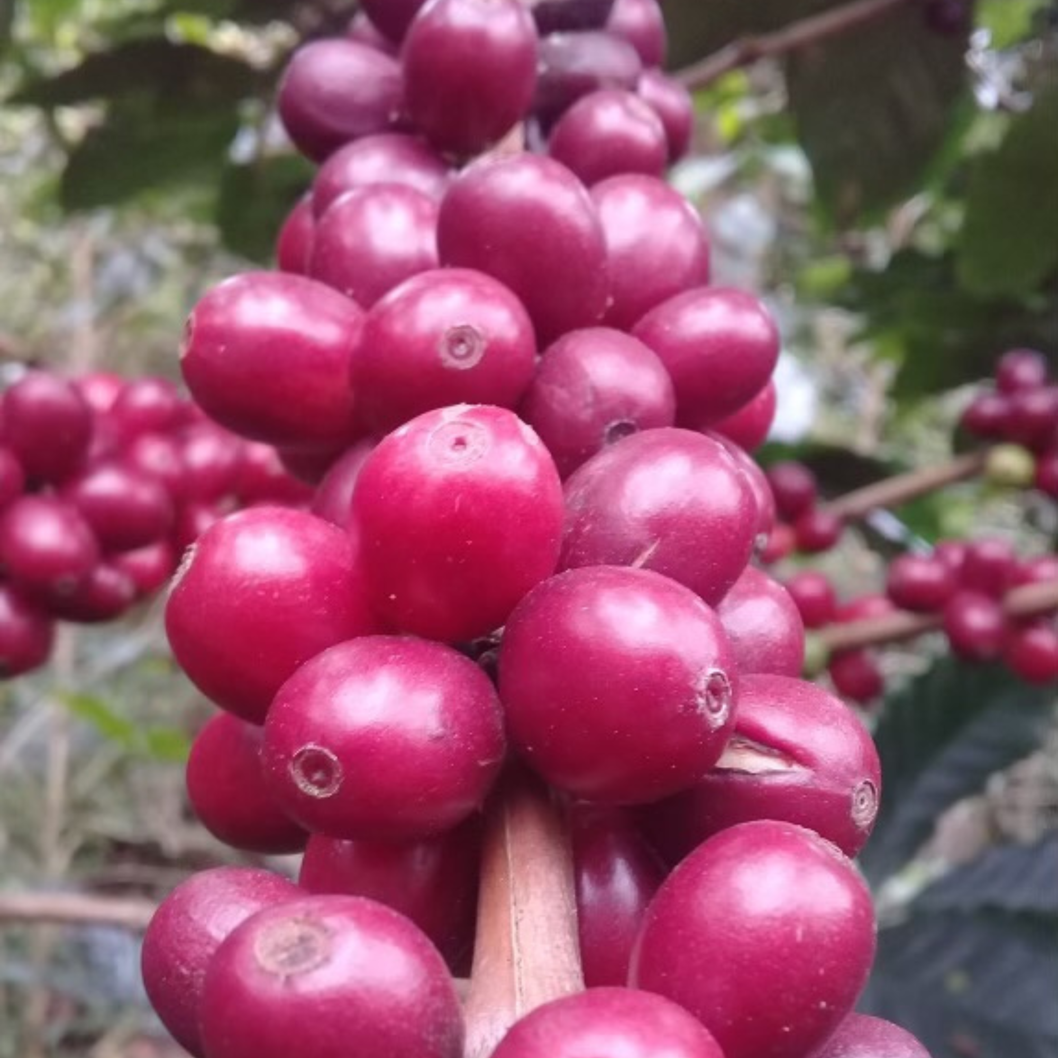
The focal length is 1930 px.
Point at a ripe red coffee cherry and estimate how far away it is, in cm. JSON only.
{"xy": [383, 739], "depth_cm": 12.0}
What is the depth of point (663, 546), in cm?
12.8
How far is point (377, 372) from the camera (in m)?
0.14
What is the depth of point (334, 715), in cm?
12.0
